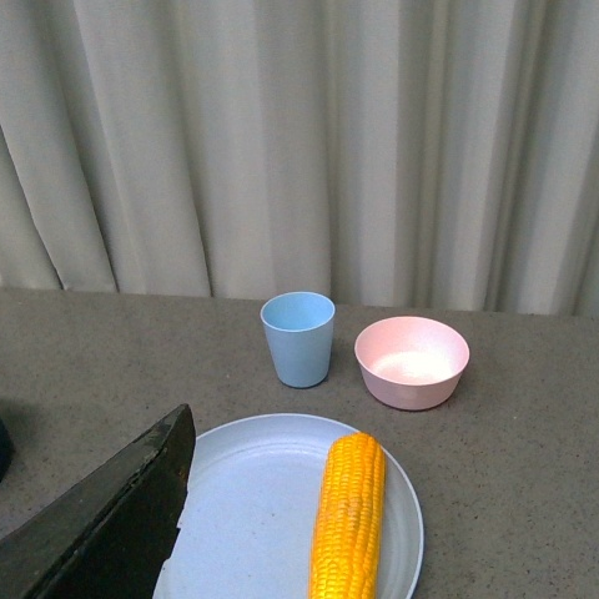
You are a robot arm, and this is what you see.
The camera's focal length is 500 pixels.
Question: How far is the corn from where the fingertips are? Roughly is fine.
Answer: 10 inches

